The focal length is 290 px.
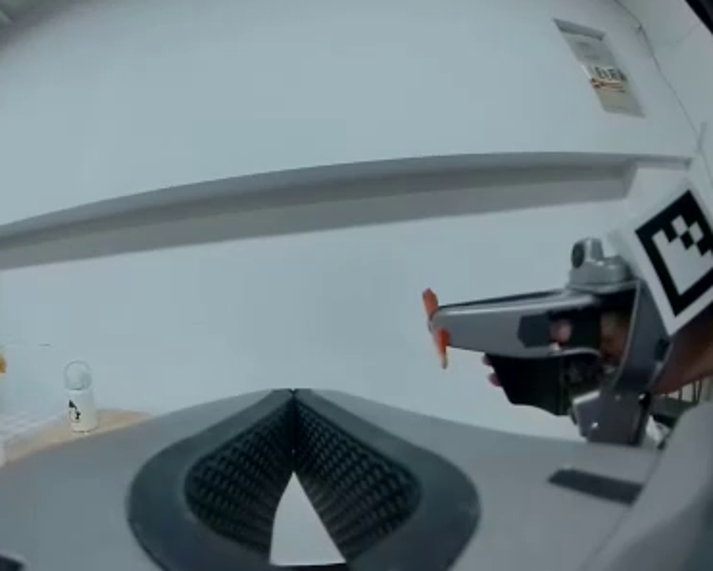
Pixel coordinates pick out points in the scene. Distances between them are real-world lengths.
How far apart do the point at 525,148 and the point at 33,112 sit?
6.465 feet

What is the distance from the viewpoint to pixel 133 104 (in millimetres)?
693

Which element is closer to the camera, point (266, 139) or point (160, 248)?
point (266, 139)

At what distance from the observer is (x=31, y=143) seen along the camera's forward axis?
1.996 ft

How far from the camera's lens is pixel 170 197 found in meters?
0.78

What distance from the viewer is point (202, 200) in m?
0.88

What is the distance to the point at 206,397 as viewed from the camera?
34.30 inches

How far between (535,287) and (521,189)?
0.37 metres

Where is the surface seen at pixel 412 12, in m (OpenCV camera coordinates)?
(0.269, -0.996, 0.826)

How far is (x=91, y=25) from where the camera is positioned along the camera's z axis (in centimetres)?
64.7

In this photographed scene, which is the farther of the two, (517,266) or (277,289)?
(517,266)

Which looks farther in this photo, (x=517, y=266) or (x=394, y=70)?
(x=517, y=266)

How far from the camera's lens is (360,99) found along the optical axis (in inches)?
31.74

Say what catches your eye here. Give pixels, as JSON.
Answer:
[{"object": "shrimp", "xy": [442, 354]}]

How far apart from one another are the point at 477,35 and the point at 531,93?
29.3cm

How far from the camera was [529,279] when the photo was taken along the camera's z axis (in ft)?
3.48

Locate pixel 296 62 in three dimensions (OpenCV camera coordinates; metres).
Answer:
(-0.165, -0.737, 0.777)

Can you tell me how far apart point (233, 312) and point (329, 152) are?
59.2 centimetres
